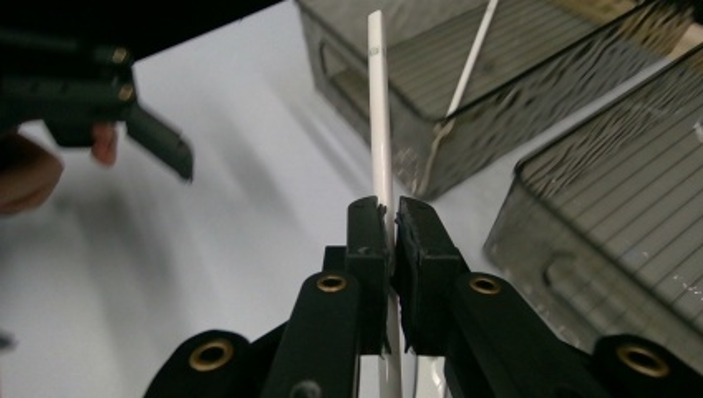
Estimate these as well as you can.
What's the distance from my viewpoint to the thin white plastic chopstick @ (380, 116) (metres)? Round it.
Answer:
0.12
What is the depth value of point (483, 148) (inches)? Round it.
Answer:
9
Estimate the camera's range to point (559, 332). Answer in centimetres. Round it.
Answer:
18
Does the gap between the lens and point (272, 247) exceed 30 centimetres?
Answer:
no
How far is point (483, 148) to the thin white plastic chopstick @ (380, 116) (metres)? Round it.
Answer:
0.12
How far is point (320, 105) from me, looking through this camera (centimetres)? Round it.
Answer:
30
